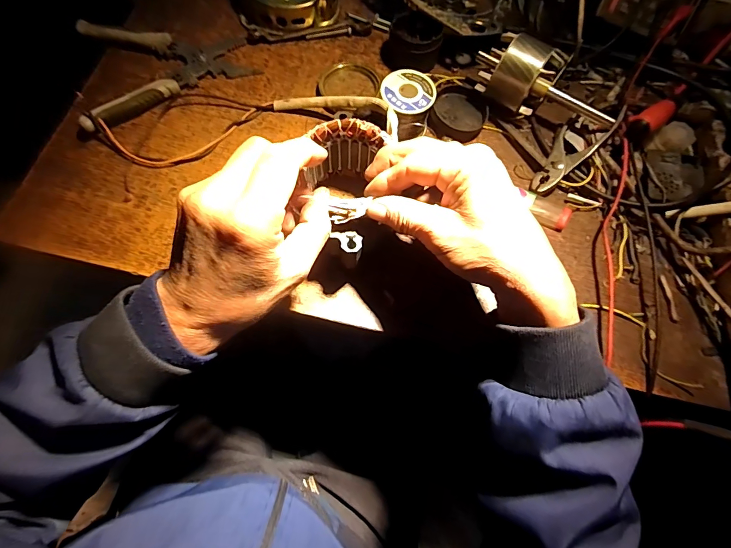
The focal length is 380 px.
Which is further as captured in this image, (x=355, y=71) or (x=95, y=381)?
(x=355, y=71)

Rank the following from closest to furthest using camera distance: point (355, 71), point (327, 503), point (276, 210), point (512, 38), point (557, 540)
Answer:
point (276, 210) → point (557, 540) → point (512, 38) → point (355, 71) → point (327, 503)

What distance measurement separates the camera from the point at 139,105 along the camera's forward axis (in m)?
0.384

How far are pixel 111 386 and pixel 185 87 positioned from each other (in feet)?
1.043

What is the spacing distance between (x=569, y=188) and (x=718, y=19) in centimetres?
30.4

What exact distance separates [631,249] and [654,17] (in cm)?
26.7

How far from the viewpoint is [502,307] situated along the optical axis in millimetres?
259

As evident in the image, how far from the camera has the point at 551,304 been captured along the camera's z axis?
0.734ft

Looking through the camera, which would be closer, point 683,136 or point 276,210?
point 276,210

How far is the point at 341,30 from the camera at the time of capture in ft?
1.439

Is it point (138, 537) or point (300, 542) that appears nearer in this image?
point (138, 537)

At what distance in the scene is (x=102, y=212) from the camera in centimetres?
35.2

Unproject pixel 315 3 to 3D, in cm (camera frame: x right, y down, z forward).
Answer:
(-5.7, -30.3, 42.1)

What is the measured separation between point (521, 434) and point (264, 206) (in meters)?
0.209

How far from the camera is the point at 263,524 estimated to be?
320 mm

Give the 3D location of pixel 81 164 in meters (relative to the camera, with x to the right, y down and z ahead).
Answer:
(-0.277, -0.107, 0.365)

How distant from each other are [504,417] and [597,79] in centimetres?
40.6

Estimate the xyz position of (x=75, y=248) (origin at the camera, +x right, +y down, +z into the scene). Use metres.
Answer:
(-0.263, -0.023, 0.340)

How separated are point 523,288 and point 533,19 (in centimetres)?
40.8

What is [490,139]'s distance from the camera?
40.1 cm

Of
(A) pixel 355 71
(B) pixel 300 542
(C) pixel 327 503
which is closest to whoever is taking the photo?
(B) pixel 300 542

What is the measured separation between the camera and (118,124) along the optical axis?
384 mm

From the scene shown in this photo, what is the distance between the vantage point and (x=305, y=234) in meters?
0.250
